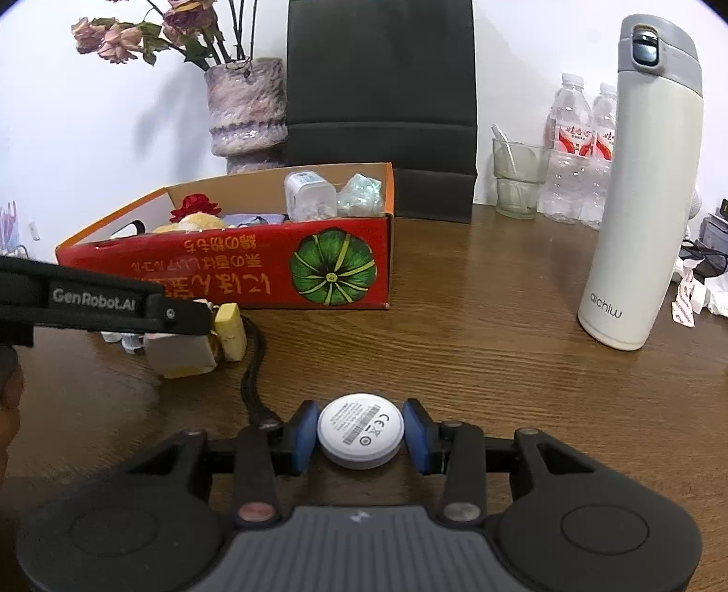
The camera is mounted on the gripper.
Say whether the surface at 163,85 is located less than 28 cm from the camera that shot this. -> No
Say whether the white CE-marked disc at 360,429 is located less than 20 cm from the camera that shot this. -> Yes
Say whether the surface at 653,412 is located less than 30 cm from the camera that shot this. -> Yes
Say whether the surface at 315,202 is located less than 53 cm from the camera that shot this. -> Yes
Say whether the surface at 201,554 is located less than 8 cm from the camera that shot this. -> Yes
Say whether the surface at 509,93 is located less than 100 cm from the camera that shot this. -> Yes
